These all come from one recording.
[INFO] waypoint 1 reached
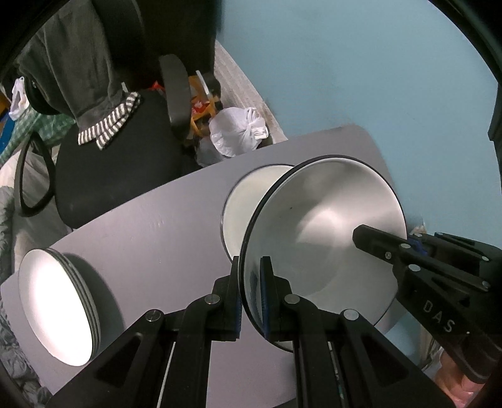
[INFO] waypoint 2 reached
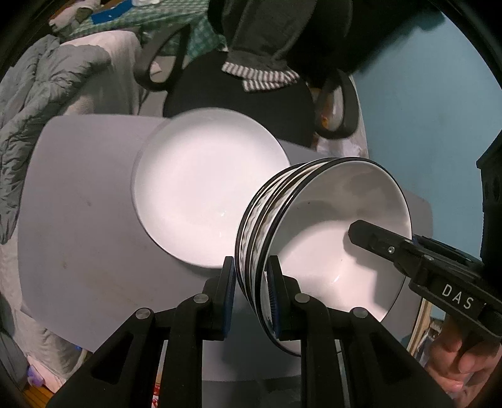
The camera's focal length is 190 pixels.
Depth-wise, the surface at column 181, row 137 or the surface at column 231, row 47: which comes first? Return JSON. {"value": "surface at column 181, row 137"}
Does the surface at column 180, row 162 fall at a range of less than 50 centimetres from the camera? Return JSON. {"value": true}
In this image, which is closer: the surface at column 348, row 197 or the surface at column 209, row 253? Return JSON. {"value": "surface at column 348, row 197"}
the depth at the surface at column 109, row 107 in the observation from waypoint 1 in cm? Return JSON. {"value_cm": 42.1}
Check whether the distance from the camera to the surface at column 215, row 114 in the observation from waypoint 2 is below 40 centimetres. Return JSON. {"value": true}
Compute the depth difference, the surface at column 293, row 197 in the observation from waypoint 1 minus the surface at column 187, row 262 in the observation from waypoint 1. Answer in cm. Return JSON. {"value_cm": -9.5}
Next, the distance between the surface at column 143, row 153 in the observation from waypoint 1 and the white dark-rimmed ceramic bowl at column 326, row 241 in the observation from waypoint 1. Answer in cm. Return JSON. {"value_cm": 49.0}
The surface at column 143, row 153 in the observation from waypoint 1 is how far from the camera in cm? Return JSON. {"value_cm": 44.3}
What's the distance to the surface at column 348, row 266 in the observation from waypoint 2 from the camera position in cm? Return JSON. {"value_cm": 13.1}
